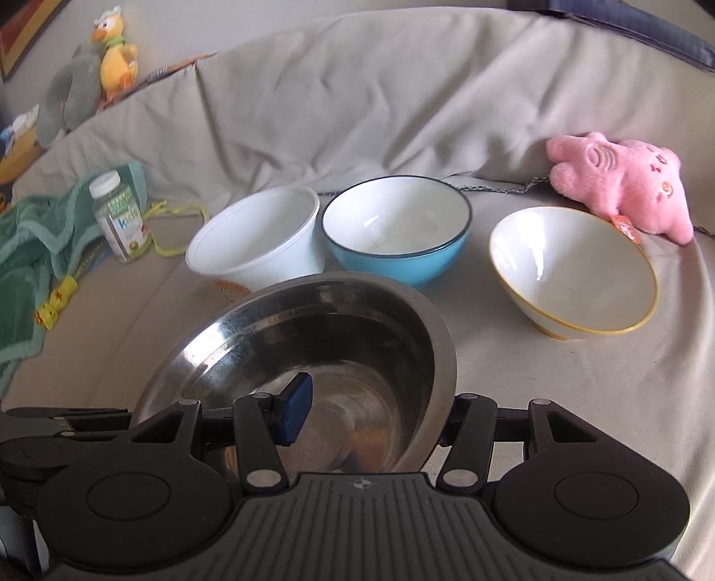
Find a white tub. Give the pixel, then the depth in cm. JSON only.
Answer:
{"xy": [259, 242], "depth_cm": 37.4}

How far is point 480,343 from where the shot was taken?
0.880 ft

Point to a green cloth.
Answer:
[36, 250]

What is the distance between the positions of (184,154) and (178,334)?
1.356 ft

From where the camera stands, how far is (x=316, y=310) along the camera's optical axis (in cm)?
16.3

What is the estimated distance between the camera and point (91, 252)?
1.609 feet

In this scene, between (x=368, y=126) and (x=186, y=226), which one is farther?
(x=186, y=226)

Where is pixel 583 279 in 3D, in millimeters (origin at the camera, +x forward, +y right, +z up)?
(268, 211, 21)

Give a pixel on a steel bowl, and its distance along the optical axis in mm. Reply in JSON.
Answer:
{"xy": [340, 340], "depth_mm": 162}

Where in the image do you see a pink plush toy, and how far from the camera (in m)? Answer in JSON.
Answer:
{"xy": [626, 183], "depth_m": 0.317}

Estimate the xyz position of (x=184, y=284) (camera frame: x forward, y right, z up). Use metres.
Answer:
(0.414, -0.247, 0.024)

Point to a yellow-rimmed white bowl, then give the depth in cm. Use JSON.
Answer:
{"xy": [572, 273], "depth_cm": 27.8}

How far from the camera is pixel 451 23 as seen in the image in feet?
1.069

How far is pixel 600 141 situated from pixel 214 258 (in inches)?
20.57

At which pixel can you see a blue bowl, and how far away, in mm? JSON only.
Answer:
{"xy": [398, 233], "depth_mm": 360}

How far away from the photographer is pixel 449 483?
0.182 feet

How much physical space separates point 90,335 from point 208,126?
1.364ft

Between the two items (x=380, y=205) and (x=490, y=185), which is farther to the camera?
(x=490, y=185)

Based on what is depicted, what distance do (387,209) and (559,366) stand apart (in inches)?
9.24

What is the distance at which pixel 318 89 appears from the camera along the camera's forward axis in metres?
0.426

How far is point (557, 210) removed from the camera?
274mm

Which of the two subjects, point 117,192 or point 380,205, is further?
point 117,192

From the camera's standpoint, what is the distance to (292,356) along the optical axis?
0.557 feet
